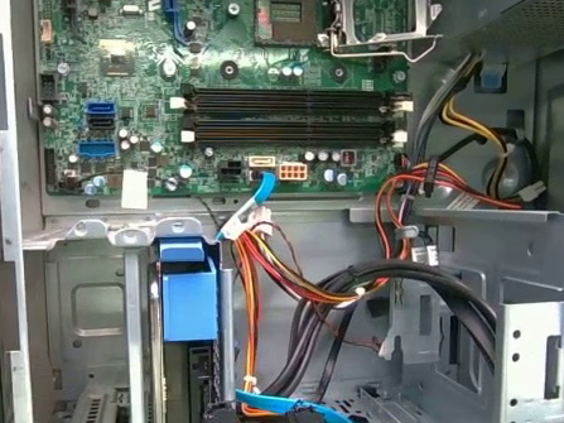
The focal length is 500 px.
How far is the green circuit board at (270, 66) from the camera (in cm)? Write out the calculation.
True size ≈ 24.5 cm
Endpoints: (39, 66), (406, 66)
Size in the image = 406 − 39 = 367 px
Distance = focal length × true size ÷ size in the image = 500 × 24.5 ÷ 367 = 33.4 cm
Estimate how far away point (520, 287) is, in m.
0.246
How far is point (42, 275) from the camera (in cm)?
32.6
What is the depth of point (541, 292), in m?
0.231
